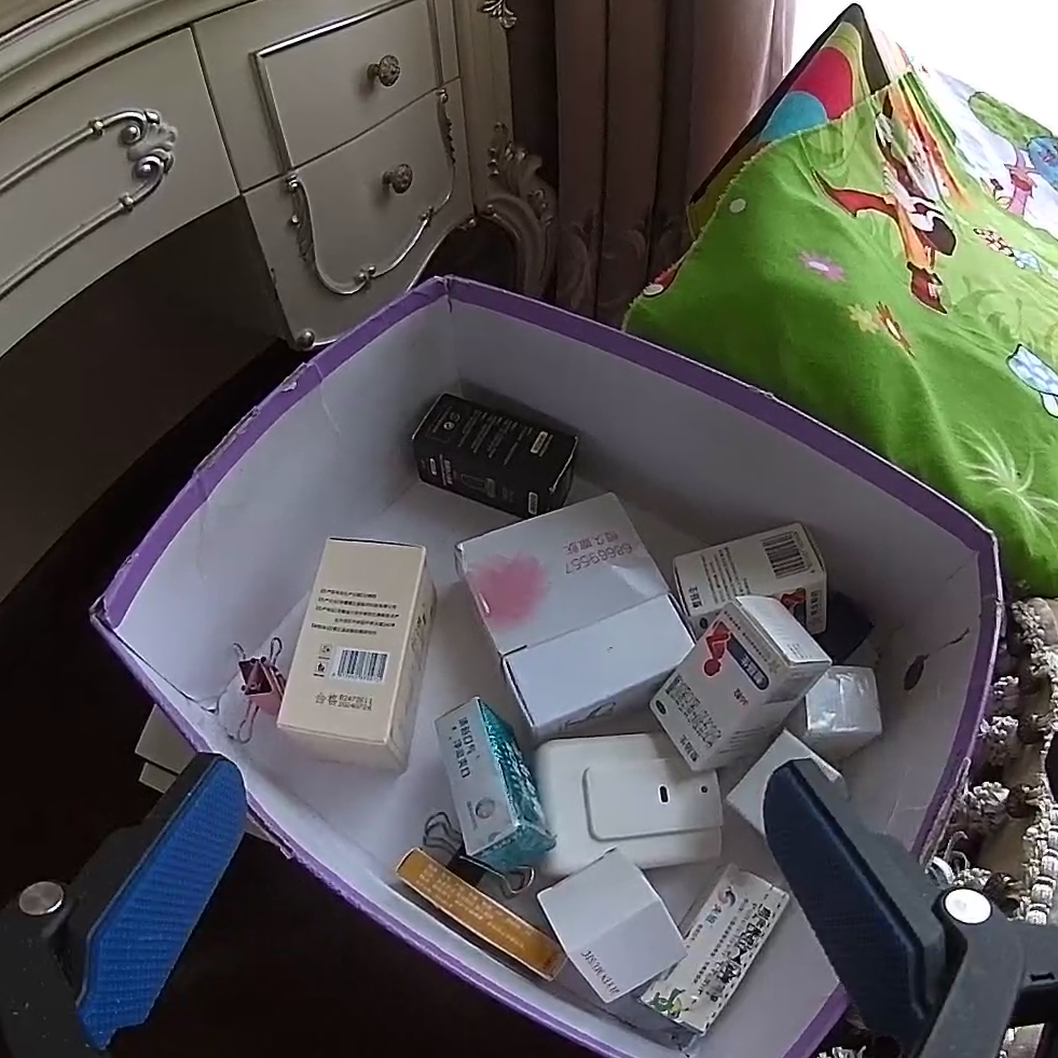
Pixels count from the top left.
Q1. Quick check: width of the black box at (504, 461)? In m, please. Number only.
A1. 0.051

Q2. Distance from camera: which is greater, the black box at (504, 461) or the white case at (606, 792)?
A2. black box

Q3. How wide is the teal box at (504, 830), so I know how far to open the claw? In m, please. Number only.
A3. 0.034

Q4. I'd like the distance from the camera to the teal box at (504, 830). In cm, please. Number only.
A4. 23.7

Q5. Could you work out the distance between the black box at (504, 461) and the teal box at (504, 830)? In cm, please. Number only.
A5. 19.0

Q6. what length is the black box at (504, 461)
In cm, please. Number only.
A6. 8.9

